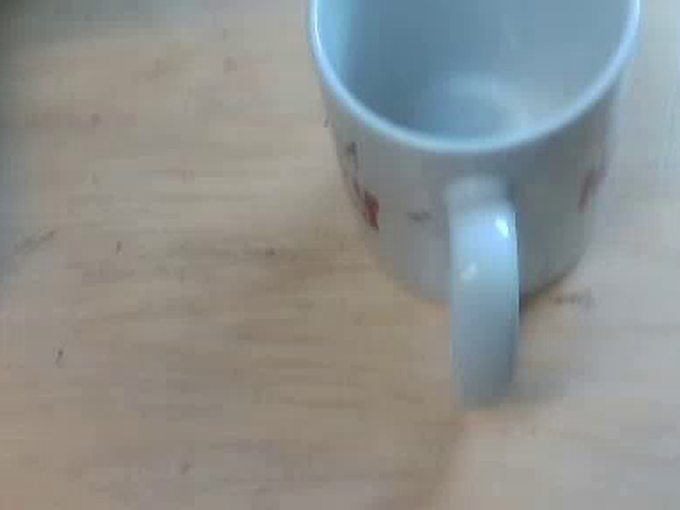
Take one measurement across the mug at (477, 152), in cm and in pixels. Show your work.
Real span ≈ 7.1 cm
Edge pixels: (337, 152), (610, 152)
Span in pixels = 610 − 337 = 273 px
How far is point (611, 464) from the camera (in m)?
0.311
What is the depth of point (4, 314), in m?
0.355
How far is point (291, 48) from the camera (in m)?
0.380
